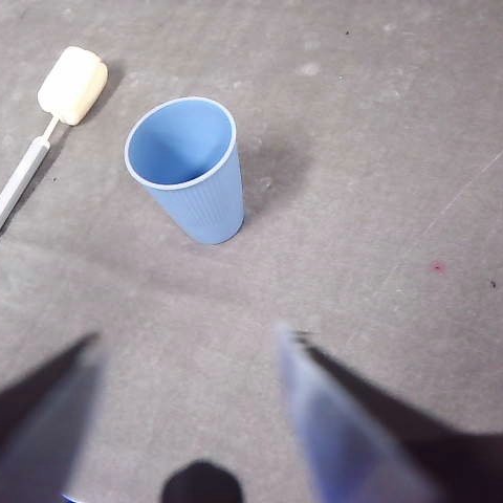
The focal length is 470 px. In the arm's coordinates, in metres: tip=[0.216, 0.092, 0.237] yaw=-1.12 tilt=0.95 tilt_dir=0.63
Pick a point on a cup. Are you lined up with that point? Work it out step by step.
Cup: at (180, 152)
Spot straight below the gripper: (270, 463)
Gap right in the image: about -0.049 m
Gap up in the image: about 0.226 m
Image right, in the arm's axes = (cos(yaw), sin(yaw)) = (cos(-1.12), sin(-1.12)) = (0.436, -0.900)
Image up, in the arm's axes = (-sin(yaw), cos(yaw)) = (0.900, 0.436)
Move = gap right * image right + gap up * image up = -0.049 * (0.436, -0.900) + 0.226 * (0.900, 0.436) = (0.182, 0.143) m
New position = tip + move = (0.216, 0.092) + (0.182, 0.143) = (0.398, 0.235) m
Length of the move = sqrt(0.182^2 + 0.143^2) = 0.231 m
Lined up (within 0.02 m)? 0.231 >= 0.02, so no
